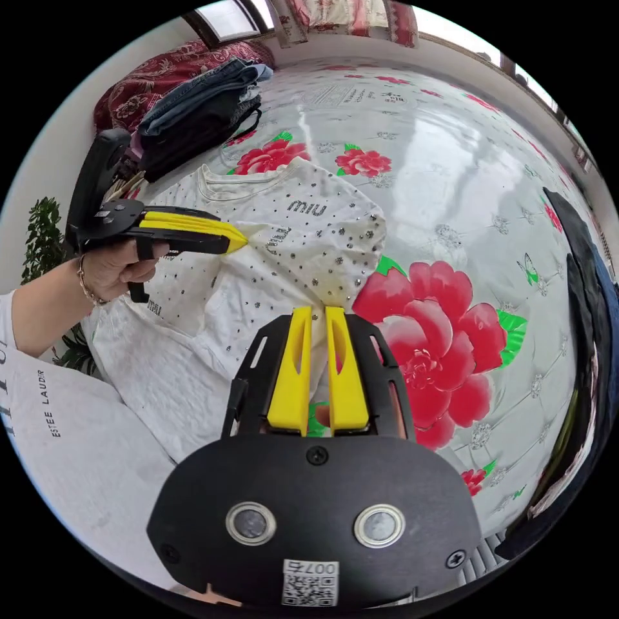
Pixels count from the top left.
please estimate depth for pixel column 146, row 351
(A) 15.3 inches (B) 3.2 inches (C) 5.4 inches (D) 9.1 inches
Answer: D
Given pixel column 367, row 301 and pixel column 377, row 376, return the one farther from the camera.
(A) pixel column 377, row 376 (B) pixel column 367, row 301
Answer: B
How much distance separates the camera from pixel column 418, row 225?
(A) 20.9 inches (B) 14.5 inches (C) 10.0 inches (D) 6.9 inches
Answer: D
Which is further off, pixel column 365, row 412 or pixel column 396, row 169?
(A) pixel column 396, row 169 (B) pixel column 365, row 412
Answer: A
